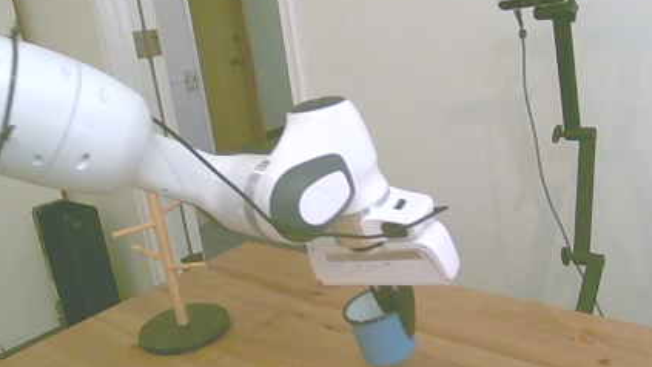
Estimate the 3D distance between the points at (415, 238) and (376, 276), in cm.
10.2
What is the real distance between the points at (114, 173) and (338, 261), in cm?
35.9
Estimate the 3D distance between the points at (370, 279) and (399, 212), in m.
0.117
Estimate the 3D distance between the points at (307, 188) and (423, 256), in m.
0.185
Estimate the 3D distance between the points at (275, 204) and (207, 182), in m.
0.111
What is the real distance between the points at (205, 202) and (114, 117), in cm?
22.2
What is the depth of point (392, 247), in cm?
72.4
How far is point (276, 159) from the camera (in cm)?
65.9
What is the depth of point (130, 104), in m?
0.512
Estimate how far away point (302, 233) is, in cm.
64.0
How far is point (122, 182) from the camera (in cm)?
52.4
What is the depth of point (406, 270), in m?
0.746
